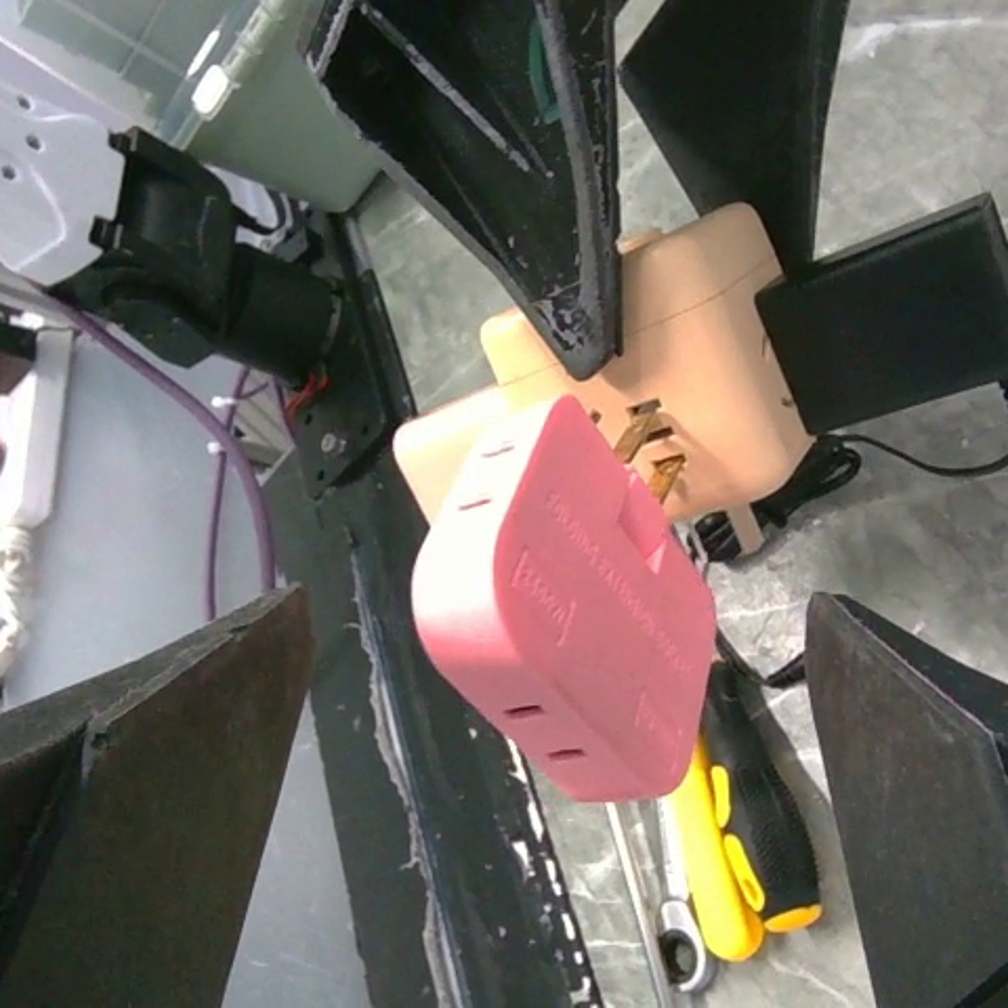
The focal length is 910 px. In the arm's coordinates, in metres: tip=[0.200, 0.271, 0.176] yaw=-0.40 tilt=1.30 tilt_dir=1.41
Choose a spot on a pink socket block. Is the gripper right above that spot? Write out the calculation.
Pink socket block: at (561, 599)
Where the gripper would land: (558, 614)
Gap right in the image ≈ 0.004 m
Gap up in the image ≈ 0.002 m
Image right, in the arm's axes = (cos(yaw), sin(yaw)) = (cos(-0.40), sin(-0.40)) = (0.921, -0.389)
Image up, in the arm's axes = (-sin(yaw), cos(yaw)) = (0.389, 0.921)
Move = gap right × image right + gap up × image up = 0.004 × (0.921, -0.389) + 0.002 × (0.389, 0.921) = (0.004, 0.000) m
Target = tip + move = (0.200, 0.271) + (0.004, 0.000) = (0.204, 0.271) m
Length of the move = √(0.004² + 0.000²) = 0.004 m
Lined up (within 0.02 m)? 0.004 < 0.02, so yes
